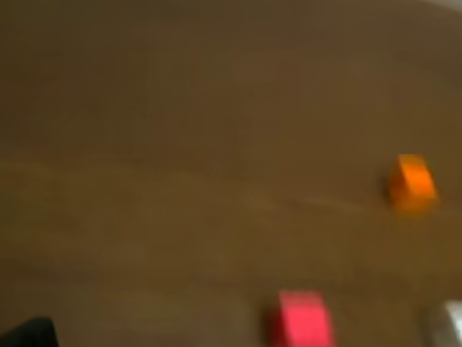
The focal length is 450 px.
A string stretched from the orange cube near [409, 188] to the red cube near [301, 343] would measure 15.7 centimeters.
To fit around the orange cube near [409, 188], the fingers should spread 3.5 centimeters.
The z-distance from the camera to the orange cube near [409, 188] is 34.5 centimeters.
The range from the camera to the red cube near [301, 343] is 24.9 centimeters.
